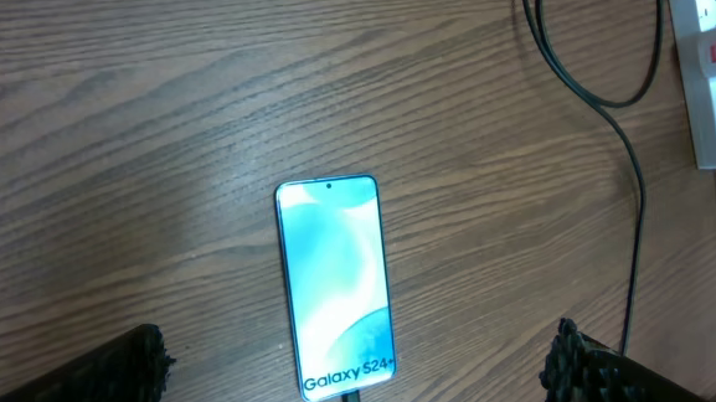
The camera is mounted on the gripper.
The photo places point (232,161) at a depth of twenty-seven centimetres.
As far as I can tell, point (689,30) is forty-two centimetres from the camera.
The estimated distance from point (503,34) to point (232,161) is twenty-five centimetres.
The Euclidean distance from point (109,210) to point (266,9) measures seventeen centimetres.
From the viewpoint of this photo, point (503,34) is thirty-five centimetres away.
